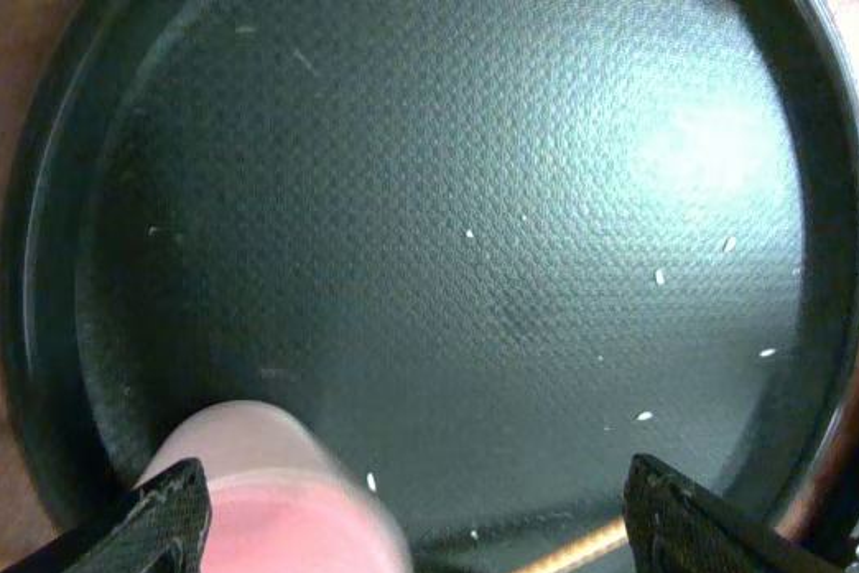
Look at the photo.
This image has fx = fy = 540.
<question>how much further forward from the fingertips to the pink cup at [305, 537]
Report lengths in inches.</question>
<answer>~0.8 inches</answer>
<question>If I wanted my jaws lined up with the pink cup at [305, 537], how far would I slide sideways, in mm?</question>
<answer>left 28 millimetres</answer>
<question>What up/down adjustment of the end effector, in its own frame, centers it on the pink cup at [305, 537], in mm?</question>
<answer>down 39 millimetres</answer>
